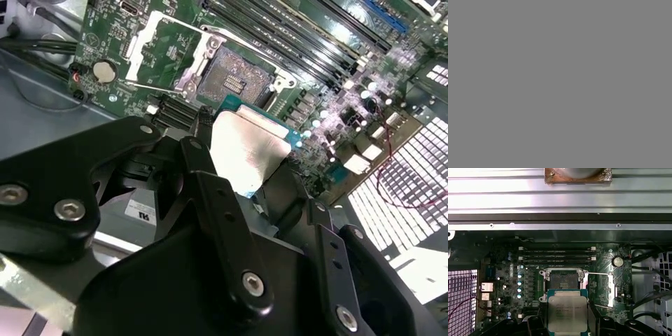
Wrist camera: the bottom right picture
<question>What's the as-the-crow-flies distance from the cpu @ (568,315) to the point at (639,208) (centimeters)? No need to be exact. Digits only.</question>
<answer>30</answer>
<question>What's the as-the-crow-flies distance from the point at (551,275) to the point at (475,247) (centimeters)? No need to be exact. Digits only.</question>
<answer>15</answer>
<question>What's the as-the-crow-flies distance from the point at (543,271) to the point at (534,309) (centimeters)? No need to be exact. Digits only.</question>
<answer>8</answer>
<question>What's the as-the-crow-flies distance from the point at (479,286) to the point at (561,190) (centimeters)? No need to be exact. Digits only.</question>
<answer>27</answer>
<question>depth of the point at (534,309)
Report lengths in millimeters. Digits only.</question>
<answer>287</answer>
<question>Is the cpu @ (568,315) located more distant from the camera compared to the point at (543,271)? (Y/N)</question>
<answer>N</answer>
